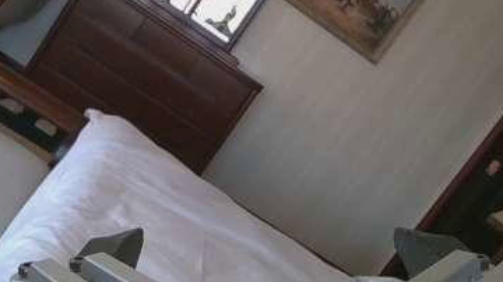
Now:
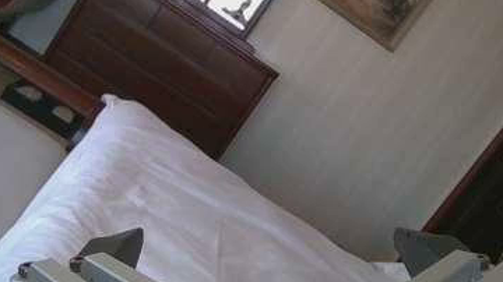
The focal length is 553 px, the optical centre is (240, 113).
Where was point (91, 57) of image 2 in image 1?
[75, 70]
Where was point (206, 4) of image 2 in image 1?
[190, 16]
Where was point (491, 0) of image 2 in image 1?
[472, 14]
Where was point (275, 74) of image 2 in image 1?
[260, 87]
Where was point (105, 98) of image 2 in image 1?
[88, 113]
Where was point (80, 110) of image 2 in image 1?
[63, 125]
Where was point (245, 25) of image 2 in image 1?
[229, 37]
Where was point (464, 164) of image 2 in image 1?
[447, 175]
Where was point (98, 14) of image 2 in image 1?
[82, 26]
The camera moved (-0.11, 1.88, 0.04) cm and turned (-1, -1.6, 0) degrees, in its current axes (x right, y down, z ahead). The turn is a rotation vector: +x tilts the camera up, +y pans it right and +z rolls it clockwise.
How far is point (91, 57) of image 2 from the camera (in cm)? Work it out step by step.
Same point in image 1: (75, 70)
Lens distortion: small
With the camera's turn undone = (75, 70) rotated by (1, 1.6, 0) degrees = (91, 61)
Disparity in y = 61 - 57 = 4 px, too small to triangulate
Depth by eye: about 306.4 cm
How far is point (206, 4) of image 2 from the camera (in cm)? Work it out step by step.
Same point in image 1: (190, 16)
Lens distortion: small
With the camera's turn undone = (190, 16) rotated by (1, 1.6, 0) degrees = (205, 6)
Disparity in y = 6 - 4 = 2 px, too small to triangulate
Depth by eye: about 345.8 cm
